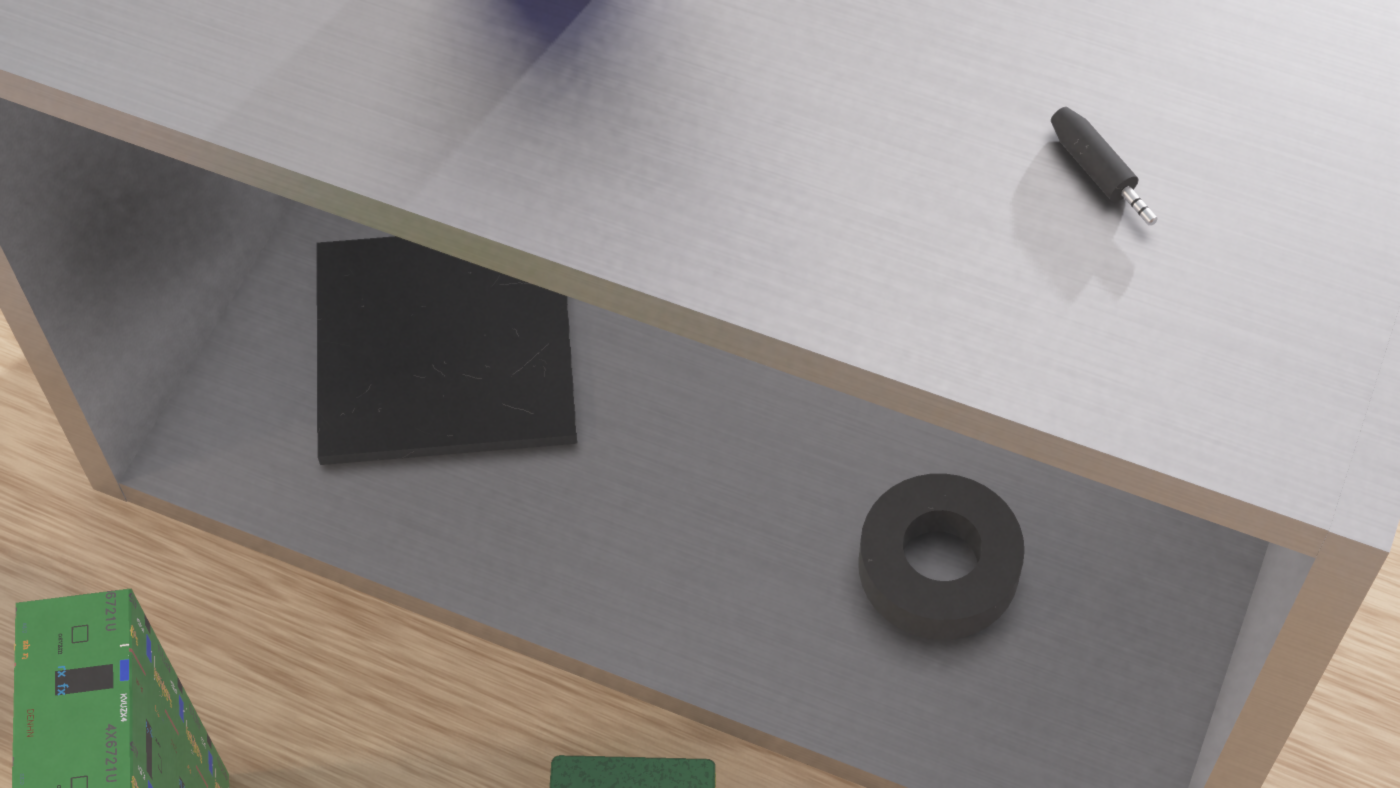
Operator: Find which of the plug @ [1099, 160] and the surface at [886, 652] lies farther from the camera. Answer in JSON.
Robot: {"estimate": "surface at [886, 652]"}
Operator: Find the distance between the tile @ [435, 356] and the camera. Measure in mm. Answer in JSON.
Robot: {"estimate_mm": 991}
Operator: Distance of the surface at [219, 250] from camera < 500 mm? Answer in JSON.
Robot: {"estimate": false}
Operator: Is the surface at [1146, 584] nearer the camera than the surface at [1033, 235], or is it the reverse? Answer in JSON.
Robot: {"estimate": "surface at [1033, 235]"}
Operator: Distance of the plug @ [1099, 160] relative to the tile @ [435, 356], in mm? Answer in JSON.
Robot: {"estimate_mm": 397}
